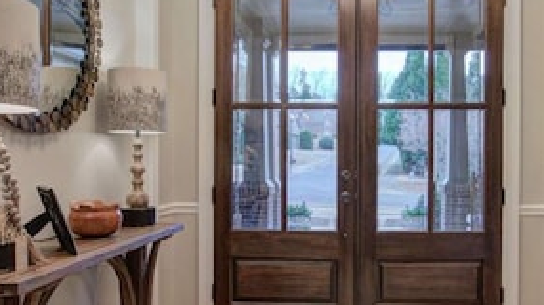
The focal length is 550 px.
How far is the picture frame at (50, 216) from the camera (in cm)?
171.1
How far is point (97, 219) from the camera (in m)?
2.043
